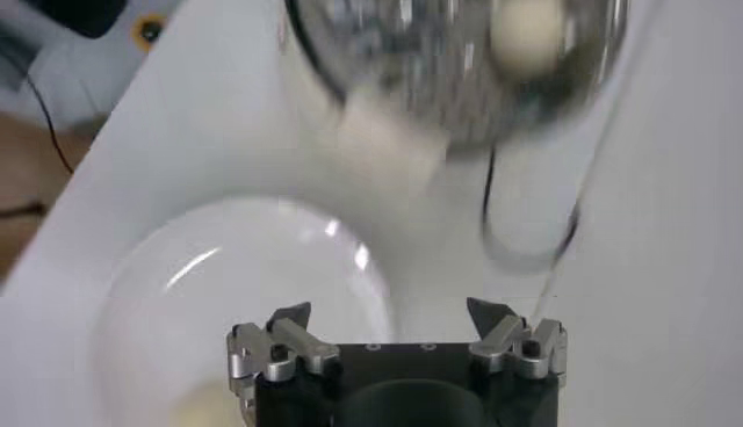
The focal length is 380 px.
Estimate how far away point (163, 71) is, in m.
0.41
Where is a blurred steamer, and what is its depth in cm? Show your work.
Position in the image: (452, 69)
Endpoints: (319, 77), (607, 77)
Apparent size = 607 - 319 = 288 px
Actual size ≈ 24.8 cm
Depth = focal length × actual size / apparent size = 380 × 24.8 / 288 = 32.7 cm
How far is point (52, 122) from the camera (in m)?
0.82
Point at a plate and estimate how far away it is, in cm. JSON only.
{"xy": [233, 290], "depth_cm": 42.6}
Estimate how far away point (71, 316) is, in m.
0.38
